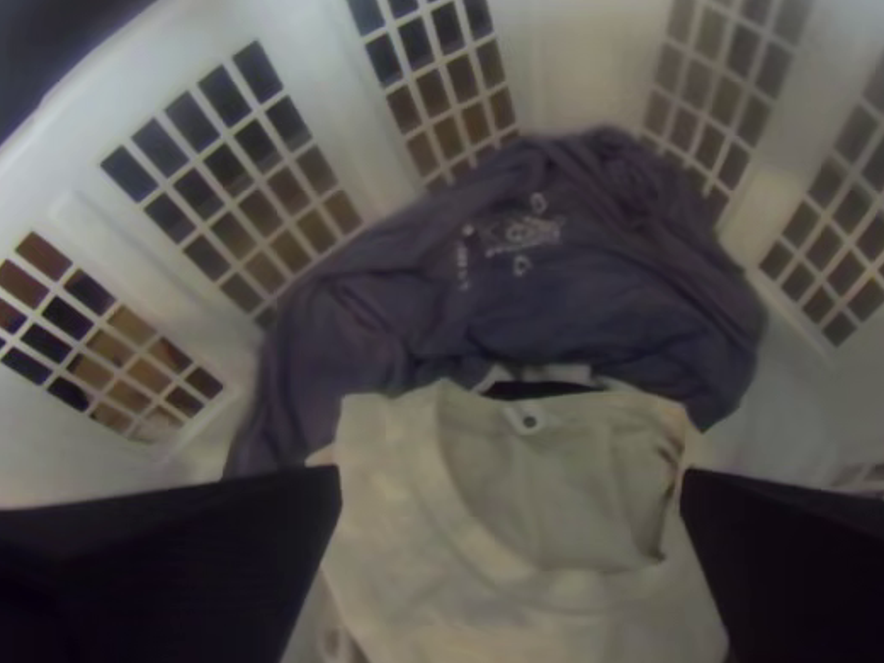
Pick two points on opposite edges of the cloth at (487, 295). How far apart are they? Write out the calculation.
True span ≈ 31.4 cm
Opposite edges: (274, 317), (740, 270)
Span in pixels = √((740 - 274)² + (317 - 270)²) = 468 px
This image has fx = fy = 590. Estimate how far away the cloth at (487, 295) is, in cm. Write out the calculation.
Distance = focal length · true span / span in pixels = 590 · 31.4 / 468 = 39.6 cm
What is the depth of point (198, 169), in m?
0.269
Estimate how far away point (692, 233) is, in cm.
37.8
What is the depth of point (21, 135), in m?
0.190
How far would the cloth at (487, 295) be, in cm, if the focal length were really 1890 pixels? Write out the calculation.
Distance = focal length · true span / span in pixels = 1890 · 31.4 / 468 = 126.8 cm
